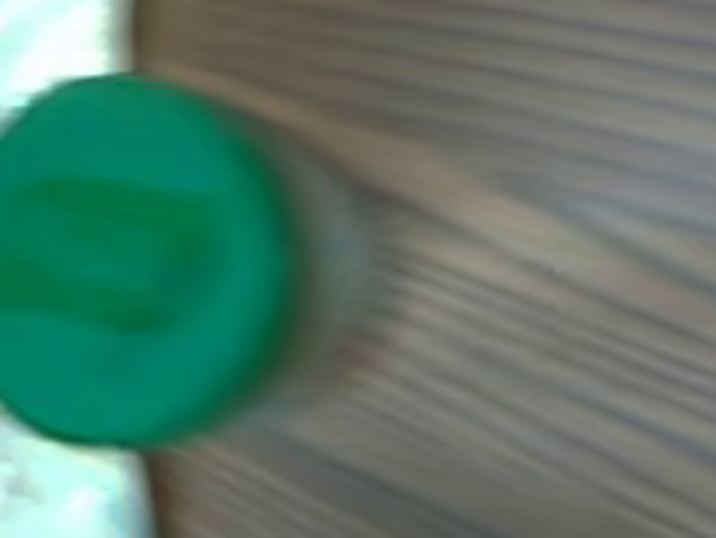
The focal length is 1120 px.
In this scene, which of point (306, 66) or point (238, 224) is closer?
point (238, 224)

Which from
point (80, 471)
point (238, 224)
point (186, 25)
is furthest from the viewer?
point (186, 25)

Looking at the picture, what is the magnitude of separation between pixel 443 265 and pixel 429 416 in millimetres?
34

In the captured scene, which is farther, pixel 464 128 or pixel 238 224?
pixel 464 128

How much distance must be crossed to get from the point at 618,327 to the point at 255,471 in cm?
8.7

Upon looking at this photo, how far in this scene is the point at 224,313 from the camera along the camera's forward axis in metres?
0.183

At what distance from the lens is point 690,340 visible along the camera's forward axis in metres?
0.247

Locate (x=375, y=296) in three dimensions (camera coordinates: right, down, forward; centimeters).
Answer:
(0.3, 0.7, 26.3)

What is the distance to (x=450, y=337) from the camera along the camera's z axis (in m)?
0.258

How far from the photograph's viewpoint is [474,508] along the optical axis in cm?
25.4

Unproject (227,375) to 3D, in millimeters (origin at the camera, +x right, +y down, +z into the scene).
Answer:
(-22, 17, 183)

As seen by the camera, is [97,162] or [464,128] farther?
[464,128]

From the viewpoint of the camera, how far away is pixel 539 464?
251mm

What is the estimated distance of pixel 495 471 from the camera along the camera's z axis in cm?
25.4

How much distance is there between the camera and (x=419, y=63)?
0.870 ft

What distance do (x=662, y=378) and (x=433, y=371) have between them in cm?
4.6

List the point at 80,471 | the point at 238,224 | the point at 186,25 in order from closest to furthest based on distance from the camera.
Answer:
the point at 238,224, the point at 80,471, the point at 186,25

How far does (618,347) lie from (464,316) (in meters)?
0.032

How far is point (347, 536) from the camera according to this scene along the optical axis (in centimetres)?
26.0

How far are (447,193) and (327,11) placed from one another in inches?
2.05

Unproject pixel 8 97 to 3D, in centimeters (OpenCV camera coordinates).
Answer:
(-8.6, -4.3, 26.8)

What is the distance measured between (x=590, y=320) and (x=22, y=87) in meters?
0.142

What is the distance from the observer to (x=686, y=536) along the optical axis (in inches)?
9.60
